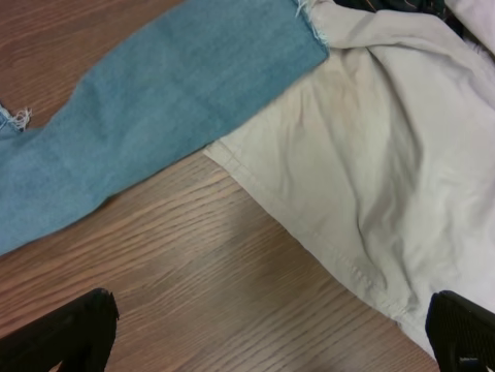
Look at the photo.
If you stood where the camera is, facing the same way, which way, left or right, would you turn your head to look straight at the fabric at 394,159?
right
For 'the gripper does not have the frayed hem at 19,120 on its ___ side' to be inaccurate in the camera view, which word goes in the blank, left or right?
left
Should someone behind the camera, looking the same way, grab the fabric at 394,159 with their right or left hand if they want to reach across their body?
left
